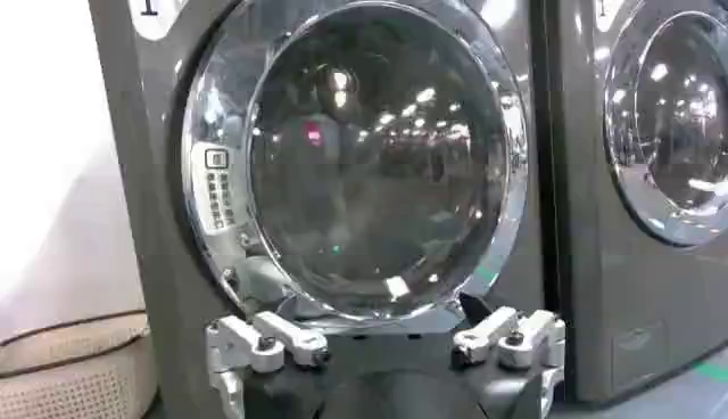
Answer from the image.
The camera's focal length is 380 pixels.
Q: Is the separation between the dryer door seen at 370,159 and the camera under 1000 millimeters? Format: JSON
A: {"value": true}
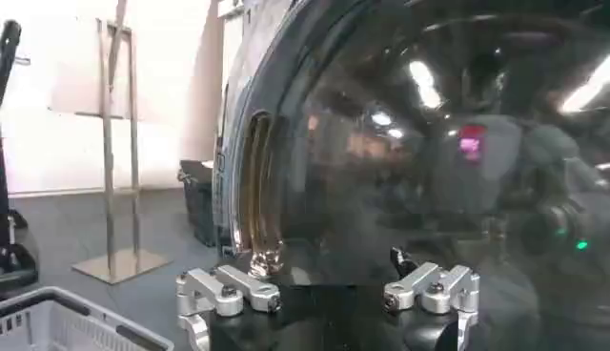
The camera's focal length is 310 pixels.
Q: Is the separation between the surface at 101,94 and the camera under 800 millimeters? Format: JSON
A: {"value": false}
